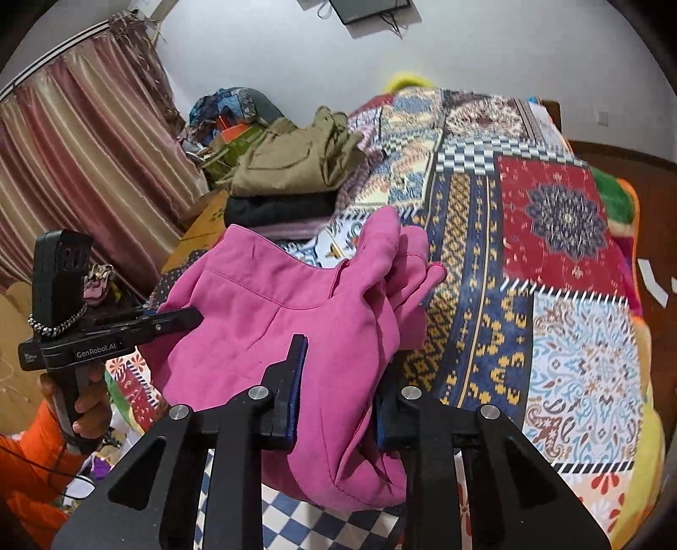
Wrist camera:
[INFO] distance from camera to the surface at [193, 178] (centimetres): 161.0
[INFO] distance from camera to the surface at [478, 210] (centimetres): 25.6
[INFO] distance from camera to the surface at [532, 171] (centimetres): 25.1
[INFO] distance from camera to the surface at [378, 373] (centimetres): 9.0
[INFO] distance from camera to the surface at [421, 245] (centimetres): 13.4
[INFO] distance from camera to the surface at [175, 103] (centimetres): 155.4
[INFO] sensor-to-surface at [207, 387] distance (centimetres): 15.3
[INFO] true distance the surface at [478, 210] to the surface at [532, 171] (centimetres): 12.4
